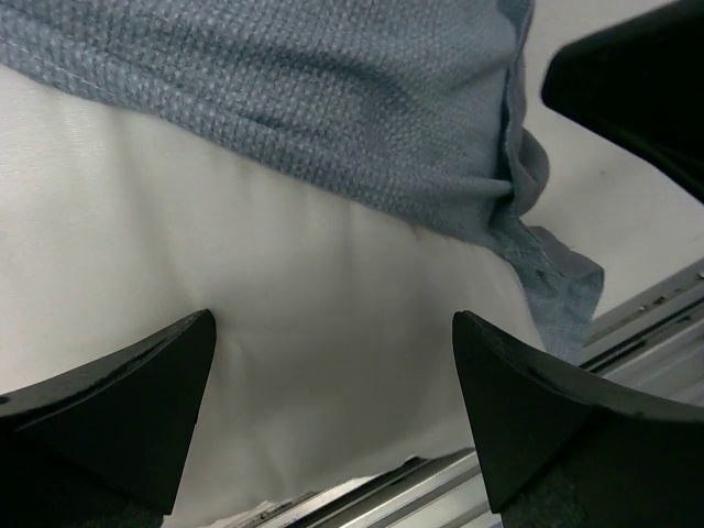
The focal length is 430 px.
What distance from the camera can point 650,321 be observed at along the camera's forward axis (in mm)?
324

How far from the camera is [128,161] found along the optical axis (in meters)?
0.137

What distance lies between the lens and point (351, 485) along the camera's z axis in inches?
12.37

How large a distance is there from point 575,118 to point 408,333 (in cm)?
10.7

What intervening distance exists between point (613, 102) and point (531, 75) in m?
0.240

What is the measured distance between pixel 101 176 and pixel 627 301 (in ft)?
1.130

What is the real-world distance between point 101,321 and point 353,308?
0.291 ft

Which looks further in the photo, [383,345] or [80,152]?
[383,345]

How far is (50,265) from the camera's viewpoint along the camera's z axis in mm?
136

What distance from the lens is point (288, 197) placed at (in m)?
0.153

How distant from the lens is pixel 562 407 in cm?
7.4

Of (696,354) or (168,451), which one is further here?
(696,354)

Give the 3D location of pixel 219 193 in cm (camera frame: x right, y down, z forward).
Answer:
(-4.4, -2.6, 14.7)

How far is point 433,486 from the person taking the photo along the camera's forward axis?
31.9 centimetres

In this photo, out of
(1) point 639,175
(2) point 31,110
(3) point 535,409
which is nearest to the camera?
(3) point 535,409

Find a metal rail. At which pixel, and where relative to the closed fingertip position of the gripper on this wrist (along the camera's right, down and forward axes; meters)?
(650, 331), offset (0.233, 0.030, 0.175)

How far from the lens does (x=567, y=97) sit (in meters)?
0.098

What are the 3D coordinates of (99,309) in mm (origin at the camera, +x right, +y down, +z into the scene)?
(-83, 13, 142)
